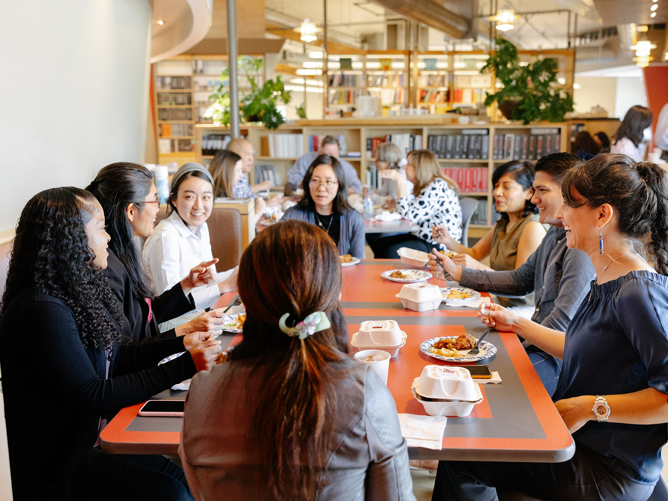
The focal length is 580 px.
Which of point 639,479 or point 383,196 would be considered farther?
point 383,196

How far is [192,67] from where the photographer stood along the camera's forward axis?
11081 millimetres

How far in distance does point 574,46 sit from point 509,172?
8.44 meters

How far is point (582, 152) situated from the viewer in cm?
267

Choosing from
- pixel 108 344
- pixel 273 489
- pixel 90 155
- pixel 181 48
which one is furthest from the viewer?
pixel 181 48

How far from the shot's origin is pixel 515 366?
5.36ft

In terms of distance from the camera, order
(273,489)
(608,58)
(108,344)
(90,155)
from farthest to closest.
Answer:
(608,58), (90,155), (108,344), (273,489)

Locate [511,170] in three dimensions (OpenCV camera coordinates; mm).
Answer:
(912, -412, 2970)

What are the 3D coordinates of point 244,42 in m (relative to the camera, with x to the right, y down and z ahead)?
(-1.58, -3.66, 10.27)

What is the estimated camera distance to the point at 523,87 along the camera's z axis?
23.3 feet

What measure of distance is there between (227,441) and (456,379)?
0.60m

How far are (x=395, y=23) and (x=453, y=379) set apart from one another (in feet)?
40.2

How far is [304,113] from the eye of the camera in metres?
8.08

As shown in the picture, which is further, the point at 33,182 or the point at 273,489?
the point at 33,182

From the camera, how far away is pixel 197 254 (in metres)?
3.03

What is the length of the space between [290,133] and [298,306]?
7064 mm

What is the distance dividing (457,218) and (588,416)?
3230mm

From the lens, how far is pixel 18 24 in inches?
89.1

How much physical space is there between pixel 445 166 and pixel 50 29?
5837 millimetres

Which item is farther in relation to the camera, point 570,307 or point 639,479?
point 570,307

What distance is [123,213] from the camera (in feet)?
7.16

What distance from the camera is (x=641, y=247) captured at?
1.52 metres

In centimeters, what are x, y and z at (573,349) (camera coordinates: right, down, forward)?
(65, 27, 157)
